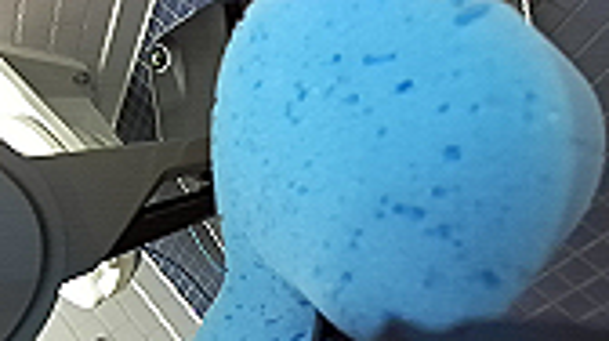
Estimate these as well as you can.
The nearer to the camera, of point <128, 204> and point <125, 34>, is point <128, 204>.
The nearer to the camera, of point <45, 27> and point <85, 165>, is point <85, 165>.
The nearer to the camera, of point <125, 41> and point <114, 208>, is point <114, 208>.
